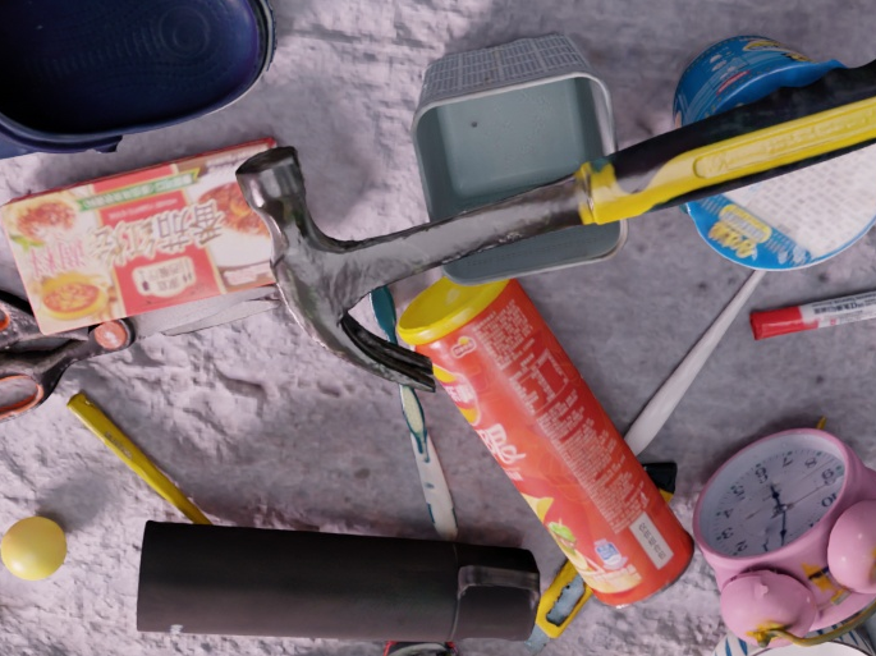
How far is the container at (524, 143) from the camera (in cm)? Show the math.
Opposite edges: (502, 43), (545, 272)
True size across the line of sight ~ 11.4 cm
Size in pixels = sqrt((545 - 502)**2 + (272 - 43)**2) = 233 px
Focal length ~ 1170 px
Depth = focal length * true size / size in pixels = 1170 * 11.4 / 233 = 57.2 cm
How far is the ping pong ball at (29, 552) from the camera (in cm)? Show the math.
Opposite edges: (0, 548), (67, 548)
True size across the line of sight ~ 4.3 cm
Size in pixels = 67 - 0 = 67 px
Depth = focal length * true size / size in pixels = 1170 * 4.3 / 67 = 75.1 cm
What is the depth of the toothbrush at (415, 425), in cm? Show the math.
Opposite edges: (376, 288), (451, 540)
True size across the line of sight ~ 15.9 cm
Size in pixels = sqrt((451 - 376)**2 + (540 - 288)**2) = 263 px
Depth = focal length * true size / size in pixels = 1170 * 15.9 / 263 = 70.7 cm
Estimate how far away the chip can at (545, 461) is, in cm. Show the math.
Opposite edges: (436, 281), (667, 586)
True size across the line of sight ~ 22.0 cm
Size in pixels = sqrt((667 - 436)**2 + (586 - 281)**2) = 383 px
Depth = focal length * true size / size in pixels = 1170 * 22.0 / 383 = 67.2 cm
